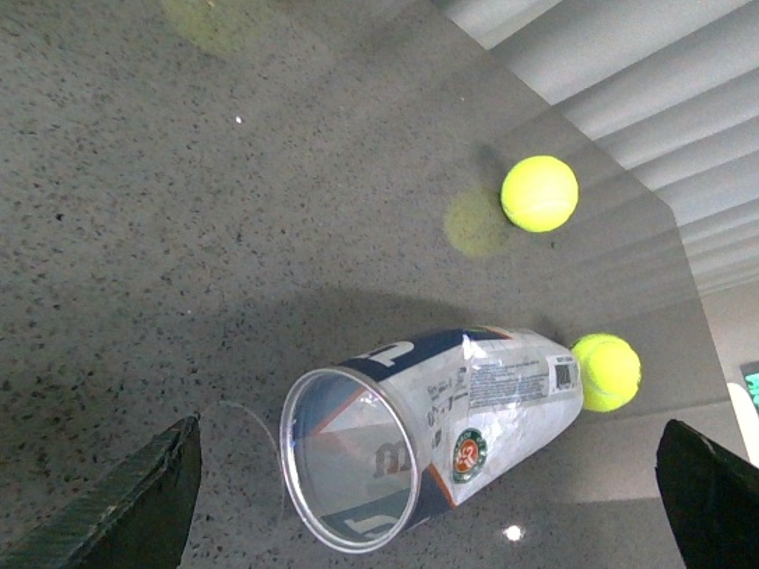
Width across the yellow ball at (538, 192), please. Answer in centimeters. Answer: 6.6 centimeters
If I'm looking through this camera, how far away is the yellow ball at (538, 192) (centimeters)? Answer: 48.3 centimeters
